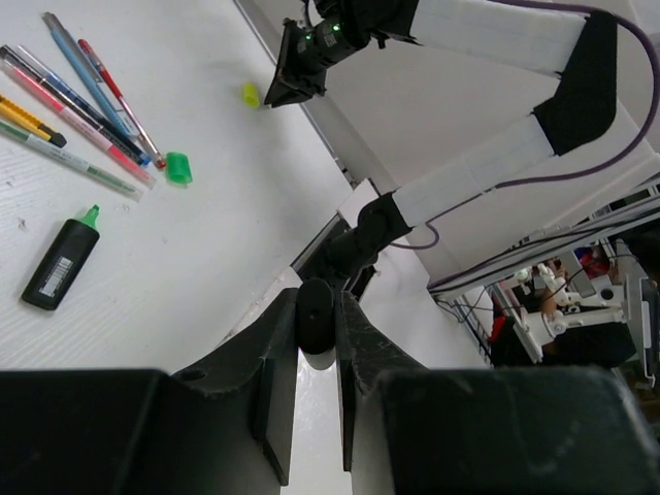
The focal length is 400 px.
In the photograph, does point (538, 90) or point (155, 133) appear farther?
point (538, 90)

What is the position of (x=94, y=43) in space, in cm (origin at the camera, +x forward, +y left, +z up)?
(43.4, 25.9, 22.8)

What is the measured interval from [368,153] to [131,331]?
0.645 m

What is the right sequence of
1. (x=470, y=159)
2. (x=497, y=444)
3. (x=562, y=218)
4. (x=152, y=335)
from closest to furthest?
(x=497, y=444)
(x=152, y=335)
(x=470, y=159)
(x=562, y=218)

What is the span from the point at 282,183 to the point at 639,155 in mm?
664

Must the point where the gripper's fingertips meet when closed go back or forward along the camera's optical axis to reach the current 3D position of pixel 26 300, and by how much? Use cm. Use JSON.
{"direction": "forward", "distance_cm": 13.9}

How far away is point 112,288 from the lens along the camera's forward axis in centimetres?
34.6

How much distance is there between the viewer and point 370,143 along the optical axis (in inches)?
33.87

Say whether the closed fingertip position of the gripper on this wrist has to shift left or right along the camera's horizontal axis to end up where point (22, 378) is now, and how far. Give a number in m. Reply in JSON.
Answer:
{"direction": "left", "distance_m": 0.021}

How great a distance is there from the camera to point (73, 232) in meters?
0.324

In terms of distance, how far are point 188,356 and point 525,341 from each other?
4.270 feet

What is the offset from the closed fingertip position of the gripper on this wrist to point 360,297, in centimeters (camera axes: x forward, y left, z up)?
(51.6, -5.1, -5.7)

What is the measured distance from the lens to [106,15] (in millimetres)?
464

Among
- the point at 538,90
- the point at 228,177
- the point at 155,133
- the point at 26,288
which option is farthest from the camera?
the point at 538,90

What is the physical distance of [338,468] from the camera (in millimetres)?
474

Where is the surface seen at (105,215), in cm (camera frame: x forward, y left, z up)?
(36.7, 20.8, 3.5)

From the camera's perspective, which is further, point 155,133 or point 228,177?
point 228,177

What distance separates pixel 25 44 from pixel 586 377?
1.626ft

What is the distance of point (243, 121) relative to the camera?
1.978 ft

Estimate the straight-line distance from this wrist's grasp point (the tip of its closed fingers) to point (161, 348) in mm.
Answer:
267

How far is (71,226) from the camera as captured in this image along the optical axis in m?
0.325

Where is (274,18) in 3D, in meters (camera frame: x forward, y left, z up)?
(0.800, 0.116, 0.470)

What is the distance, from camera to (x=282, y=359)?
3.64 inches

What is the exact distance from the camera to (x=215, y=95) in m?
0.572

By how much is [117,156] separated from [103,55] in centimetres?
13.6

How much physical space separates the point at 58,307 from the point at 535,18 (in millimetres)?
527

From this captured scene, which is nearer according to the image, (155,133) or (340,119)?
(155,133)
